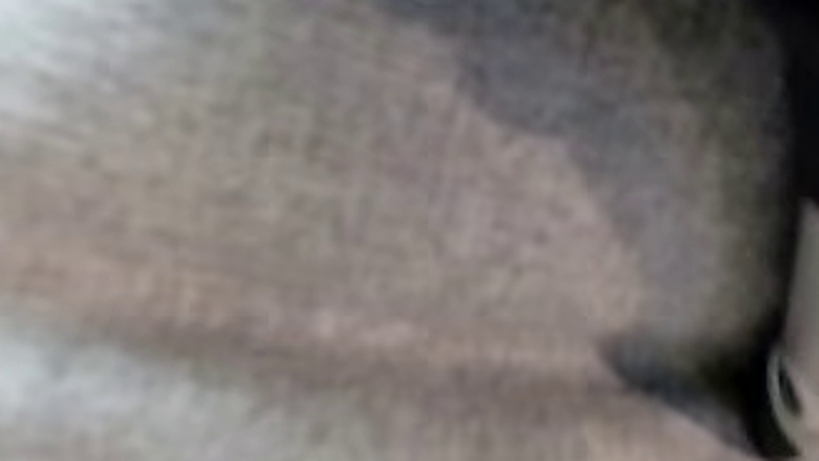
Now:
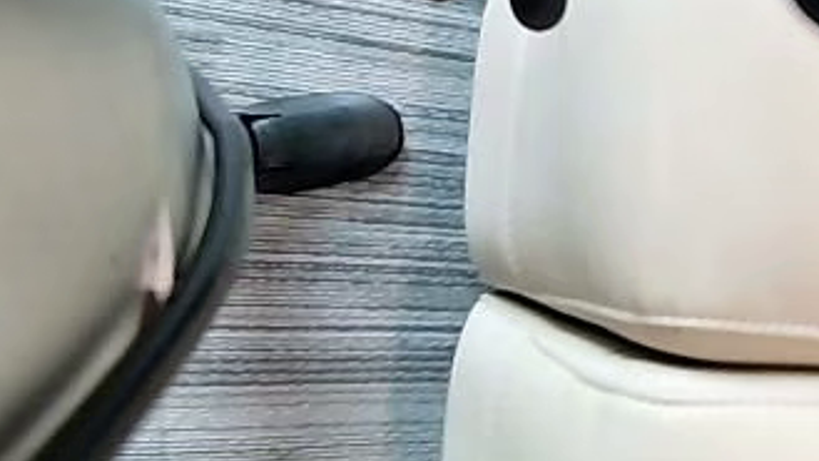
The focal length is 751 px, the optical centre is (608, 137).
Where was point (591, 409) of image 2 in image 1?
out of view
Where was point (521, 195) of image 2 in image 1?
hidden
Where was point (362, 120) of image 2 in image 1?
hidden
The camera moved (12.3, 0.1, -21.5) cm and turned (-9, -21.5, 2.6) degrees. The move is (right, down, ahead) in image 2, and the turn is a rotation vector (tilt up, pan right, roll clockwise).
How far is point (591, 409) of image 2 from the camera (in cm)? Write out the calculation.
Match in image 1: out of view, so can't triangulate
Estimated depth ≈ 28.9 cm
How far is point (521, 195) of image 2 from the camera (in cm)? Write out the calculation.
Match in image 1: hidden, so can't triangulate
Estimated depth ≈ 35.5 cm
